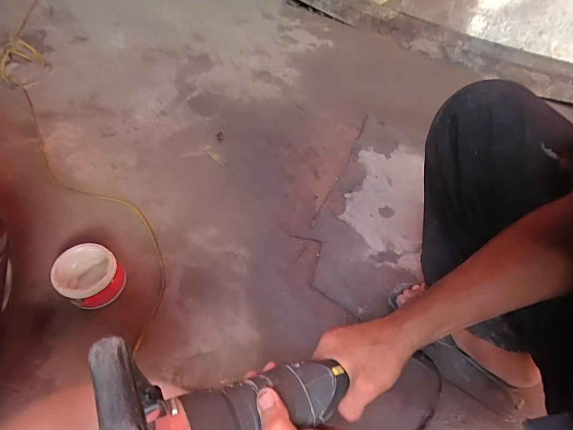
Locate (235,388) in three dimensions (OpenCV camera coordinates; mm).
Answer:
(-48, 164, 314)

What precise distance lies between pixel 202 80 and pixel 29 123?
511 millimetres

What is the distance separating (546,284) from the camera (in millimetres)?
336

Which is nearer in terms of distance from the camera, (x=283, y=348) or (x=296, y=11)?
(x=283, y=348)

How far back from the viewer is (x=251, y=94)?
105.7cm

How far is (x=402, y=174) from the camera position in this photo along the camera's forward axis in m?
0.894

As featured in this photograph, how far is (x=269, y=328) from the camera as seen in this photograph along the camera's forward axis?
2.135 feet

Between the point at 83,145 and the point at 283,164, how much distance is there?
541 millimetres

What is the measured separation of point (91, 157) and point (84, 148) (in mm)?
42

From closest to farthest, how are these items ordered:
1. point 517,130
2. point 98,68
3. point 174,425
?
point 174,425 → point 517,130 → point 98,68

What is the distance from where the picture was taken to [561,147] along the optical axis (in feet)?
1.219

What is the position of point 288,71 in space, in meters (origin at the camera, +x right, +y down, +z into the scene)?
(0.007, -0.509, 1.182)

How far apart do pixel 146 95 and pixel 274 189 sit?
550mm

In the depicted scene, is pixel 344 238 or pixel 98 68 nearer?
pixel 344 238

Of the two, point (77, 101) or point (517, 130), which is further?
point (77, 101)

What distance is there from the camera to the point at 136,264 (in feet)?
2.276

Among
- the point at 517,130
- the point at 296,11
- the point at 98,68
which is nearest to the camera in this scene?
the point at 517,130

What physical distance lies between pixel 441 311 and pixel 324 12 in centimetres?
147.7

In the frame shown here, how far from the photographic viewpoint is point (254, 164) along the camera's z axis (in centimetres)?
89.3

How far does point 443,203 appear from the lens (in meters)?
0.465

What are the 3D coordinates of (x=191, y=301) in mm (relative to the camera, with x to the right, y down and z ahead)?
(-190, 172, 664)

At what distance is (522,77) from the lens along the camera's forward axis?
1.148 m

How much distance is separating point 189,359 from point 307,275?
282 millimetres
